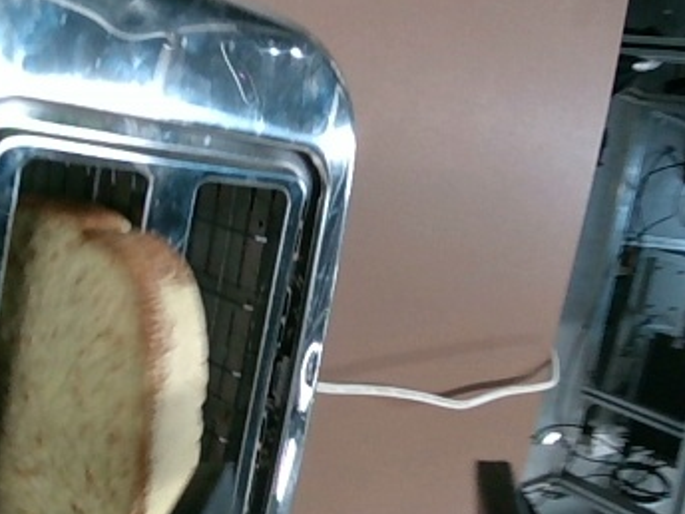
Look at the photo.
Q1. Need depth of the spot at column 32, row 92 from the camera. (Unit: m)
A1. 0.194 m

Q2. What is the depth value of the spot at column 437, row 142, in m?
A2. 0.571 m

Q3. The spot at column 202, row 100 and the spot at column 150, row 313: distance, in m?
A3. 0.066 m

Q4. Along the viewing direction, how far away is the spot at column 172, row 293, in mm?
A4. 202 mm

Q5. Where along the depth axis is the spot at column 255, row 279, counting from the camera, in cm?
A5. 27.1 cm

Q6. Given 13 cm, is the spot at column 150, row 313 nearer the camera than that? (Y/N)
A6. N

